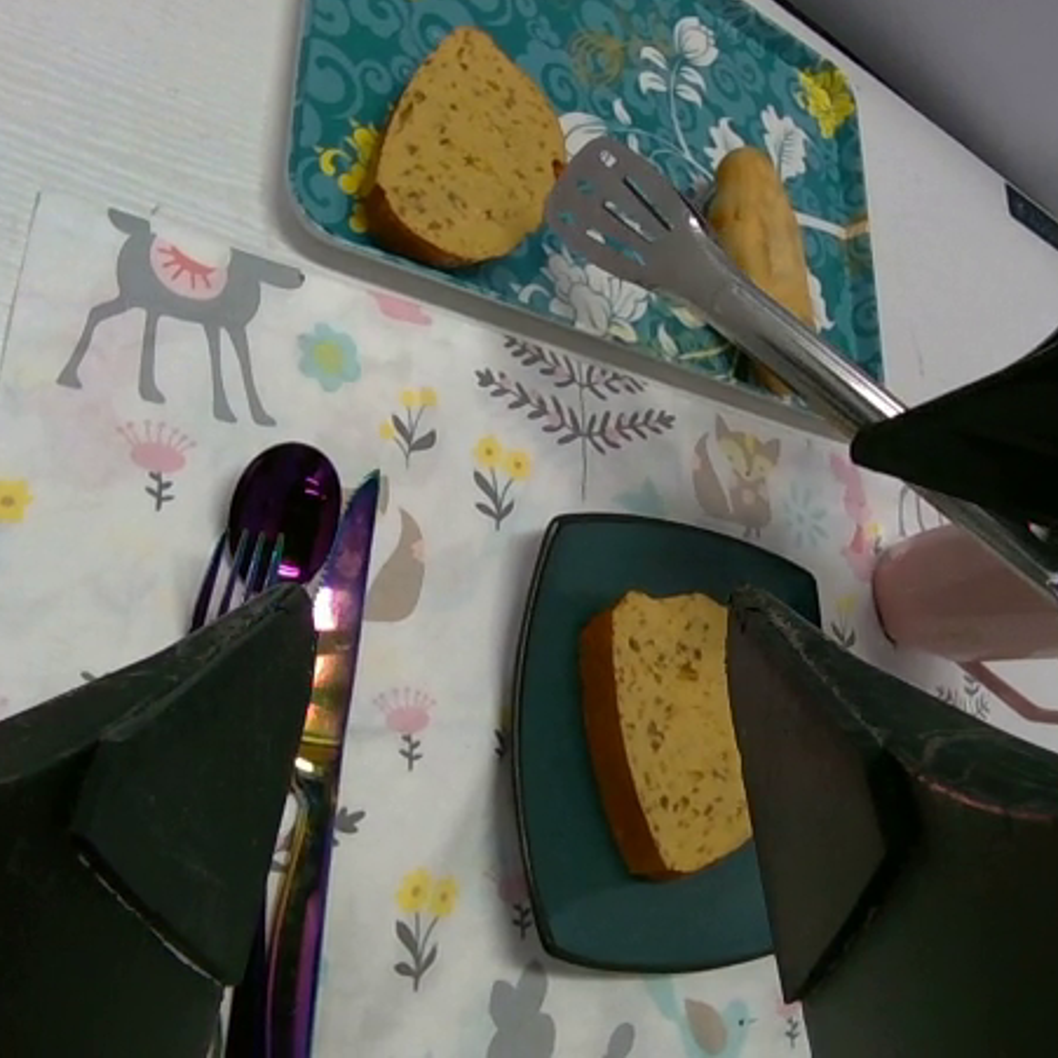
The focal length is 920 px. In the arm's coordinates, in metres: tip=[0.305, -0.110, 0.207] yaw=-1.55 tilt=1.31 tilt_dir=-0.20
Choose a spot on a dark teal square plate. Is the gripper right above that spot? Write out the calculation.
Dark teal square plate: pixel (601, 918)
Spot straight below the gripper: (164, 718)
Offset right in the image ≈ 0.163 m
Offset up in the image ≈ -0.064 m
Image right, in the arm's axes = (cos(yaw), sin(yaw)) = (cos(-1.55), sin(-1.55)) = (0.021, -1.000)
Image up, in the arm's axes = (-sin(yaw), cos(yaw)) = (1.000, 0.021)
Move = offset right × image right + offset up × image up = 0.163 × (0.021, -1.000) + (-0.064) × (1.000, 0.021) = (-0.061, -0.164) m
New position = tip + move = (0.305, -0.110) + (-0.061, -0.164) = (0.244, -0.274) m
Distance to move = √((-0.061)² + (-0.164)²) = 0.175 m
Lined up (within 0.02 m)? 0.175 ≥ 0.02, so no
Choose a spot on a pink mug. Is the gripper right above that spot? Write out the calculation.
Pink mug: pixel (951, 601)
Spot straight below the gripper: (164, 718)
Offset right in the image ≈ 0.372 m
Offset up in the image ≈ 0.081 m
Image right, in the arm's axes = (cos(yaw), sin(yaw)) = (cos(-1.55), sin(-1.55)) = (0.021, -1.000)
Image up, in the arm's axes = (-sin(yaw), cos(yaw)) = (1.000, 0.021)
Move = offset right × image right + offset up × image up = 0.372 × (0.021, -1.000) + 0.081 × (1.000, 0.021) = (0.089, -0.370) m
New position = tip + move = (0.305, -0.110) + (0.089, -0.370) = (0.394, -0.480) m
Distance to move = √(0.089² + (-0.370)²) = 0.381 m
Lined up (within 0.02 m)? 0.381 ≥ 0.02, so no
